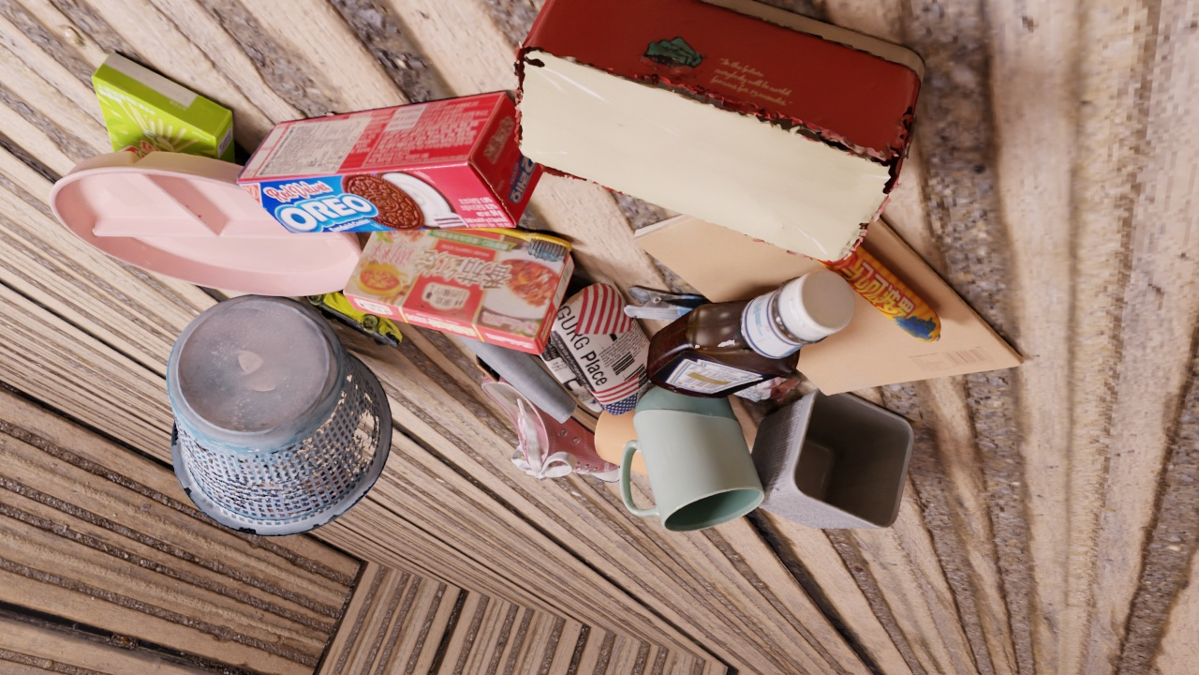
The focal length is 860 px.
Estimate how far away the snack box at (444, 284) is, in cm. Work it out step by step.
Opposite edges: (362, 250), (563, 298)
True span ≈ 14.9 cm
Span in pixels = √((563 − 362)² + (298 − 250)²) = 207 px
Distance from the camera = focal length × true span ÷ span in pixels = 860 × 14.9 ÷ 207 = 61.9 cm
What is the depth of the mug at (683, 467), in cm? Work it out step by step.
Opposite edges: (691, 396), (691, 531)
True span ≈ 11.0 cm
Span in pixels = 531 − 396 = 135 px
Distance from the camera = focal length × true span ÷ span in pixels = 860 × 11.0 ÷ 135 = 70.1 cm
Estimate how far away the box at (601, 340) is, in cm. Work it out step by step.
Opposite edges: (604, 282), (604, 411)
True span ≈ 10.3 cm
Span in pixels = 411 − 282 = 129 px
Distance from the camera = focal length × true span ÷ span in pixels = 860 × 10.3 ÷ 129 = 68.7 cm
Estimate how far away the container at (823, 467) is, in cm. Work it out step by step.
Opposite edges: (752, 456), (910, 456)
True span ≈ 12.9 cm
Span in pixels = 910 − 752 = 158 px
Distance from the camera = focal length × true span ÷ span in pixels = 860 × 12.9 ÷ 158 = 70.2 cm
